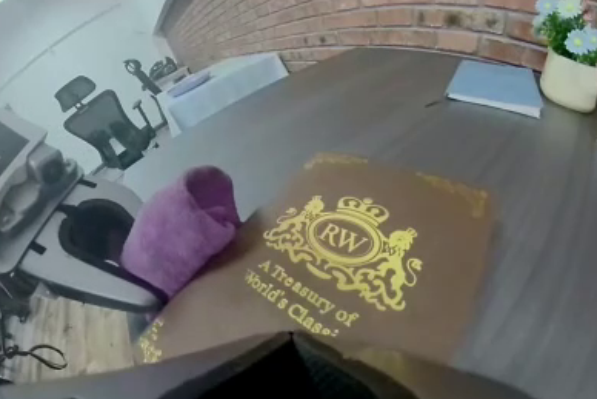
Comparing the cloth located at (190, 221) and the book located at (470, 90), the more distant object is the book.
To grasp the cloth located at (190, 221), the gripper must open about 52 mm.
